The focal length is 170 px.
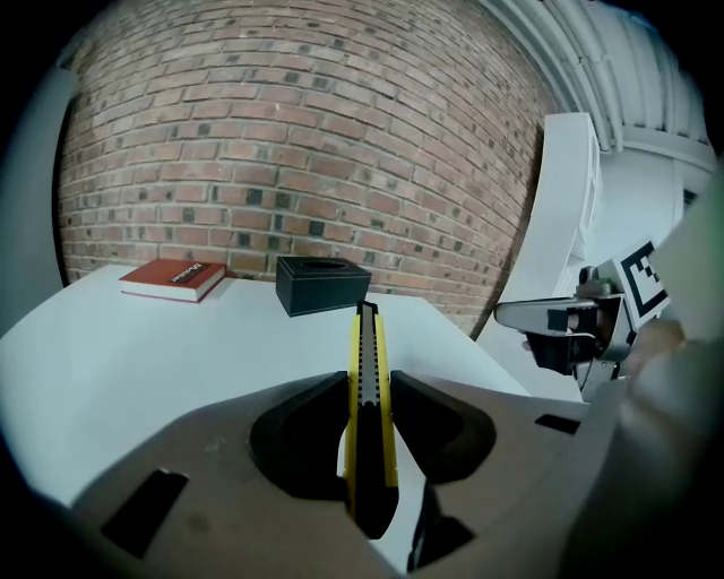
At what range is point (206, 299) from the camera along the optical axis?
0.971 feet

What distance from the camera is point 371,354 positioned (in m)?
0.113

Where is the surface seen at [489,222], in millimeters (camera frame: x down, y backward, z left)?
(-293, -620, -546)

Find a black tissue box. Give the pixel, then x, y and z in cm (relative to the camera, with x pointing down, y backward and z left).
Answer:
(322, 282), at (-1.4, -34.2, 8.4)

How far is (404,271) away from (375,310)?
1.572 feet

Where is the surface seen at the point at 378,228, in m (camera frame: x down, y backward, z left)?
(-0.183, -0.499, -0.043)

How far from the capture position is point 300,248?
1.487 feet

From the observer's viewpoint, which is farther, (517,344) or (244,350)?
(517,344)

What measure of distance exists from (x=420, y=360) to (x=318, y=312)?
236 millimetres

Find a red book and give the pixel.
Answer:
(172, 277)

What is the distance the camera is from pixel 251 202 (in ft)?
1.192

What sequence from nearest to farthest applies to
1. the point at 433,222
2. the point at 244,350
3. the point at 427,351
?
the point at 244,350, the point at 427,351, the point at 433,222

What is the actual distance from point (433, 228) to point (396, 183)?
0.676ft

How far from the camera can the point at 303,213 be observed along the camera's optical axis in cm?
41.7

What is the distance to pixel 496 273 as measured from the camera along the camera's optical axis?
0.777 metres

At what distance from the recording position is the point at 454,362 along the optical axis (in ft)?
1.030

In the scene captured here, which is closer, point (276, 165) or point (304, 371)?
point (304, 371)

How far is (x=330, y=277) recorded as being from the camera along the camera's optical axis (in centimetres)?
35.0

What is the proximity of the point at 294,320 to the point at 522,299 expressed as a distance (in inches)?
37.68
